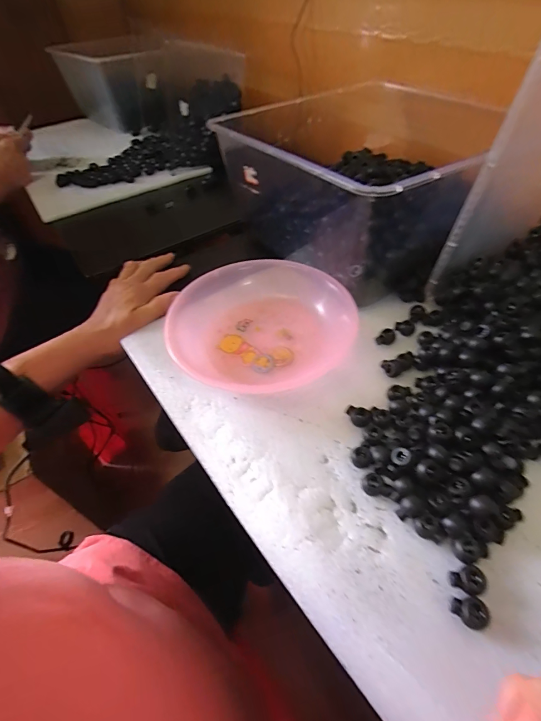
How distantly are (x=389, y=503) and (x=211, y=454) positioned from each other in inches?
6.05

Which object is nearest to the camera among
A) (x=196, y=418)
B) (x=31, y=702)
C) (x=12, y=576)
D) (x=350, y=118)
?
(x=31, y=702)

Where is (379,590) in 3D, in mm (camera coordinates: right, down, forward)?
(73, 154, 250)

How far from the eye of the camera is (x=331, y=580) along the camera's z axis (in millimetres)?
256

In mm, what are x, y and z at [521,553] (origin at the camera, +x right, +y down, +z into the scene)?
(176, 136, 262)

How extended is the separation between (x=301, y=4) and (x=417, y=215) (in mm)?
537

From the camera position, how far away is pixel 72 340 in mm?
423

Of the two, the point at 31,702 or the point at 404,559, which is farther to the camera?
the point at 404,559

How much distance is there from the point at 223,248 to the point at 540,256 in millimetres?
399

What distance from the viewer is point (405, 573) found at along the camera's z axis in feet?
0.84

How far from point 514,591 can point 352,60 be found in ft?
2.81

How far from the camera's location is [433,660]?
22.2 cm

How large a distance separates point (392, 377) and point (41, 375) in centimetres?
37.1

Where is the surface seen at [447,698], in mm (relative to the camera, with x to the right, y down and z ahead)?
(100, 190, 210)

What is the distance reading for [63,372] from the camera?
419 millimetres

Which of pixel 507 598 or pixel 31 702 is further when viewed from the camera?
pixel 507 598

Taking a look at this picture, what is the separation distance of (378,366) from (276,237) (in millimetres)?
229

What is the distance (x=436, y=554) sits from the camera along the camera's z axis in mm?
260

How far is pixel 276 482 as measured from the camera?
30.7 cm

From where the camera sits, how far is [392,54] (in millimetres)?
662

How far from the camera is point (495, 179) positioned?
1.155ft

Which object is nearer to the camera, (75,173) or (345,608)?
(345,608)

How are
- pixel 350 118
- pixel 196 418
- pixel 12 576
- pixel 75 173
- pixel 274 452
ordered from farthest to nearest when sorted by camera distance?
pixel 75 173, pixel 350 118, pixel 196 418, pixel 274 452, pixel 12 576
